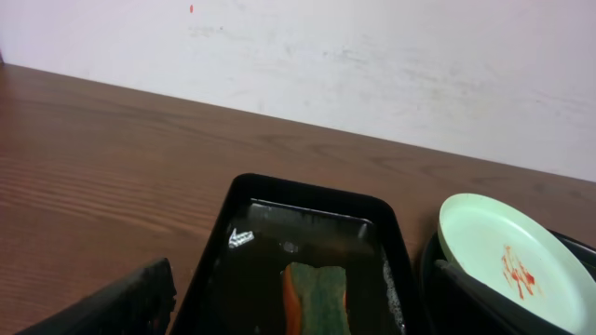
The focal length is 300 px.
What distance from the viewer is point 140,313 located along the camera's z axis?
3.10 inches

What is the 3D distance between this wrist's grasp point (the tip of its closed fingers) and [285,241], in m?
0.24

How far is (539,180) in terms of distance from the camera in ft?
2.00

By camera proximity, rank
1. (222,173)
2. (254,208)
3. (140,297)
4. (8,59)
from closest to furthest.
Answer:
(140,297), (254,208), (222,173), (8,59)

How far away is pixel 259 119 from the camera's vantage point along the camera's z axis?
58.0cm

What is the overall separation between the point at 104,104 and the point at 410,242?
524mm

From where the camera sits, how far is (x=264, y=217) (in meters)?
0.35

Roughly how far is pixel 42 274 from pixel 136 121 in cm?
29.2

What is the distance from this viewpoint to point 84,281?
0.807 ft

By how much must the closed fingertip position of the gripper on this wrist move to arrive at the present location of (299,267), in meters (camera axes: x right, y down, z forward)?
(0.000, 0.056, 0.177)

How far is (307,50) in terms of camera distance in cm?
53.7

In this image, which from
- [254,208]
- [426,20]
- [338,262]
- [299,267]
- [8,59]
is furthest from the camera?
[8,59]

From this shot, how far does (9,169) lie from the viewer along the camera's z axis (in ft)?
1.10

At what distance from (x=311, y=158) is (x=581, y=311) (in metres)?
0.37

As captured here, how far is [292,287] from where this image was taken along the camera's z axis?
257 mm

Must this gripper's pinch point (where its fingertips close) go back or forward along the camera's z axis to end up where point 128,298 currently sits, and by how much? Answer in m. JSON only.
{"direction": "back", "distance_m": 0.022}

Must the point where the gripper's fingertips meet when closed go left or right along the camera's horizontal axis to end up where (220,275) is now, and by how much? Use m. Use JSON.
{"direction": "left", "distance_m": 0.072}

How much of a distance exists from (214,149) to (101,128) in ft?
0.55

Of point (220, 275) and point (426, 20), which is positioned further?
point (426, 20)

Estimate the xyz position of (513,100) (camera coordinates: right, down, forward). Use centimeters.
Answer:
(41.0, -13.0, 57.6)

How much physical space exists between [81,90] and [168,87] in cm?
14.4

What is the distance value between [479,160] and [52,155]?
73.4cm

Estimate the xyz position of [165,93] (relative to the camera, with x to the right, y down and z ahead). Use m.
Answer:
(-0.263, -0.146, 0.587)

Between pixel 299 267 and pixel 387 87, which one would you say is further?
pixel 387 87

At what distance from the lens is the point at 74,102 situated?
0.49m

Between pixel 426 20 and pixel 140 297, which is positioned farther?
pixel 426 20

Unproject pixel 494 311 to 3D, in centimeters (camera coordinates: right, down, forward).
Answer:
(4.2, 3.1, 6.5)
